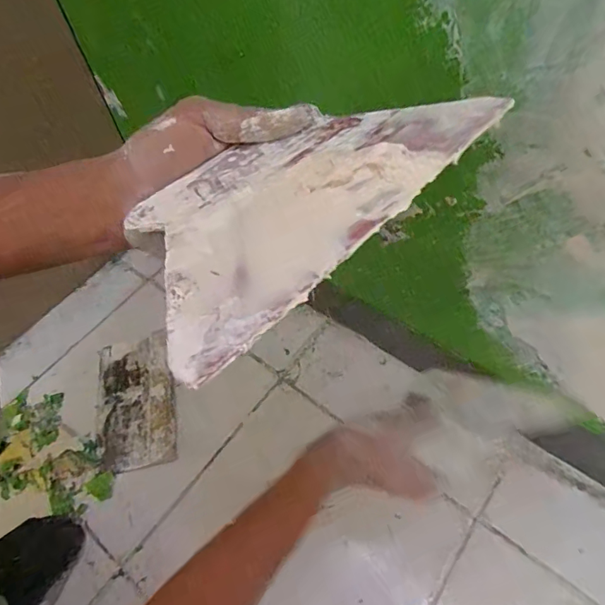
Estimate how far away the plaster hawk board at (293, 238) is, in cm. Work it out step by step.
Edge pixels: (182, 383), (511, 98)
True size ≈ 22.5 cm
Size in the image = √((511 - 182)² + (383 - 98)²) = 435 px
Focal length ≈ 460 px
Depth = focal length × true size / size in the image = 460 × 22.5 / 435 = 23.8 cm
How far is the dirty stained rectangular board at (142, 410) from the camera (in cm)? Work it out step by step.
Edge pixels: (133, 344), (140, 469)
True size ≈ 18.0 cm
Size in the image = √((140 - 133)² + (469 - 344)²) = 125 px
Depth = focal length × true size / size in the image = 460 × 18.0 / 125 = 66.2 cm
